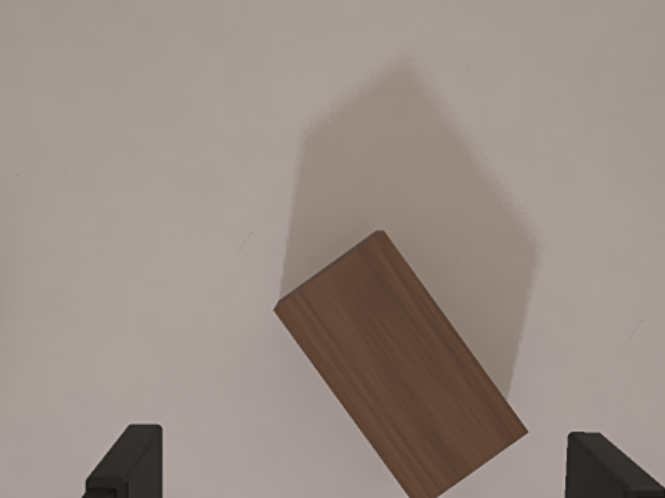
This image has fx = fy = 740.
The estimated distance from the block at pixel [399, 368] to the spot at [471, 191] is 4 in.
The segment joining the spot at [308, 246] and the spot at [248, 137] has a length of 2 in.
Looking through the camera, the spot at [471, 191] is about 13 in away.
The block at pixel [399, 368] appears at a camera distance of 12 in.
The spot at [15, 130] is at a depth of 13 in.
